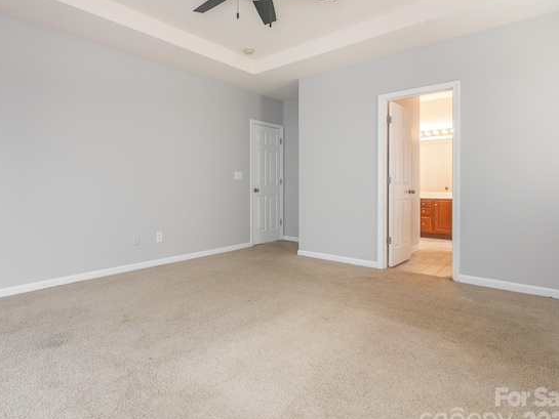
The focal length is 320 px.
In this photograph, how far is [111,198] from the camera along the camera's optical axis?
3.79 metres

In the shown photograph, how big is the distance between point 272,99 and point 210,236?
2823 mm

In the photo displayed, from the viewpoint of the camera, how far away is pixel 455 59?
3.46m

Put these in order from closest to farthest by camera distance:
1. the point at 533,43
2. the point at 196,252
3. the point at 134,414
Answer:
the point at 134,414 < the point at 533,43 < the point at 196,252

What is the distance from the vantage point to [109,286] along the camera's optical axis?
131 inches

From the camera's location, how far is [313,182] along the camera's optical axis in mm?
4718

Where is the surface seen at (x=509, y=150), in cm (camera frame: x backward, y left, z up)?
(-321, -226, 59)

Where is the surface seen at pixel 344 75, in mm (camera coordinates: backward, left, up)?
(-4335, -870, 1820)

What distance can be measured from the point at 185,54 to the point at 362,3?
2.13 m

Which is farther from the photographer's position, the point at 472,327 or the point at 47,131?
the point at 47,131

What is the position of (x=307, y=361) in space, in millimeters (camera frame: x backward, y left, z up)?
(-1913, -160, -886)

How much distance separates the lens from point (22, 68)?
306 cm

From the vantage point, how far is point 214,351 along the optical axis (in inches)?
79.4

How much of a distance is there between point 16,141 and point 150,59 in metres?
1.85

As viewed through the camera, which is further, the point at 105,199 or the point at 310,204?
the point at 310,204

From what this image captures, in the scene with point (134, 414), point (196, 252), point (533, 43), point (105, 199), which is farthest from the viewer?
point (196, 252)

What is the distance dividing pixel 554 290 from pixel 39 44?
18.0ft

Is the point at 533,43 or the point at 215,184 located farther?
the point at 215,184

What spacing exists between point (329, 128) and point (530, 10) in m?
2.32

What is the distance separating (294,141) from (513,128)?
3.56 m

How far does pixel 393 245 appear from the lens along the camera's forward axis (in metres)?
4.20

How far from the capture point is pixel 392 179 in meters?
4.14

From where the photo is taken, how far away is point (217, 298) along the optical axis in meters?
2.99
